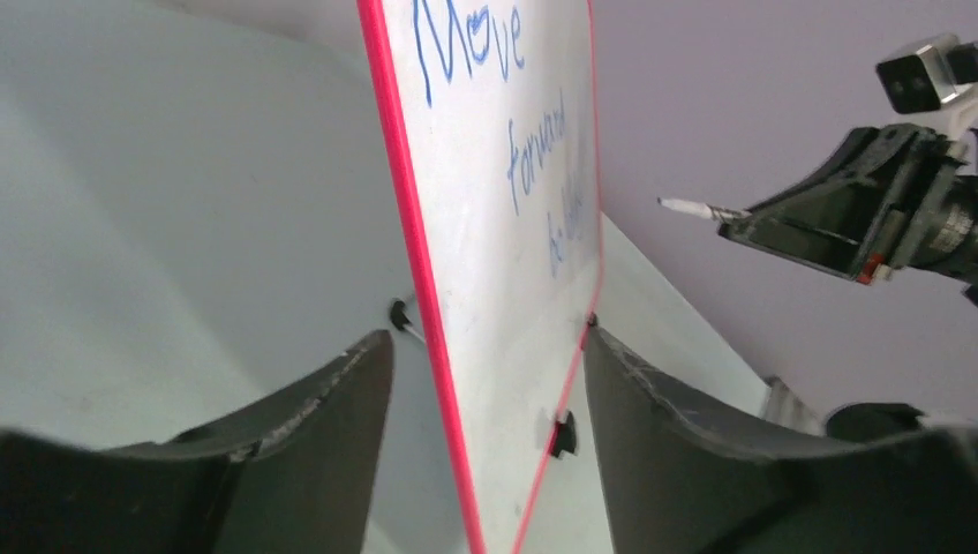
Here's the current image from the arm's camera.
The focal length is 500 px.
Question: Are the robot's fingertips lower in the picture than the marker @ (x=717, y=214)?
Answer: Yes.

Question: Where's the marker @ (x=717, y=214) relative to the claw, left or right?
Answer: Right, as far as I can tell.

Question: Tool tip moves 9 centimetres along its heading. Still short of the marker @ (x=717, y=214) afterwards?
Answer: Yes.

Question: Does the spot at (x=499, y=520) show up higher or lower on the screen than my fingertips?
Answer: The spot at (x=499, y=520) is lower in the image.

